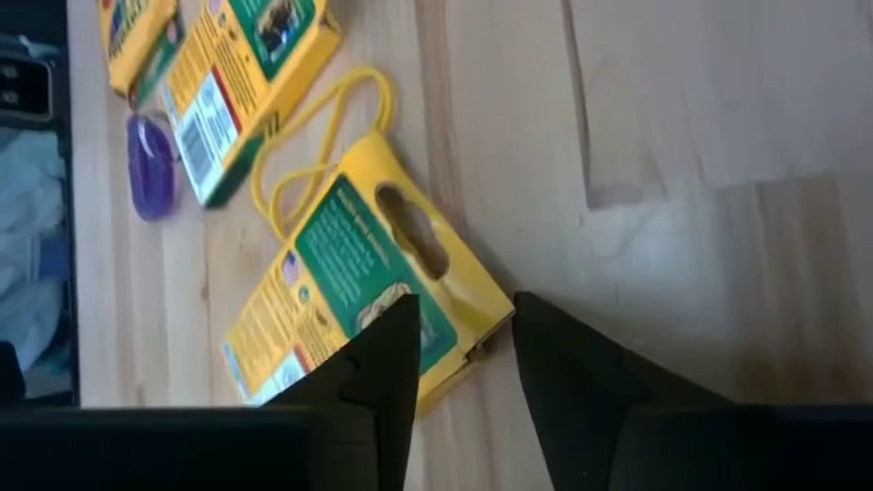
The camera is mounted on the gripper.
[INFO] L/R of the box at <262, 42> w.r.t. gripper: Left.
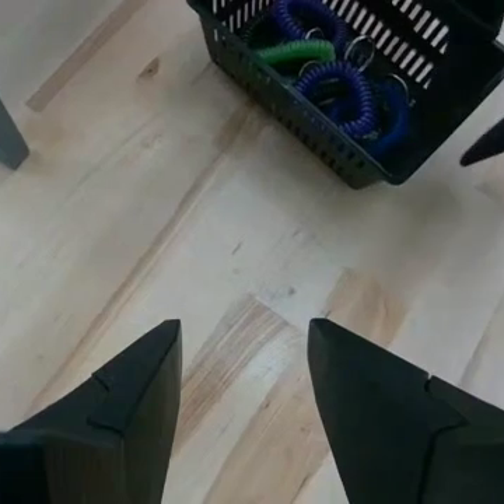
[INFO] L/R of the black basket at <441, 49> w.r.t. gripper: Right.
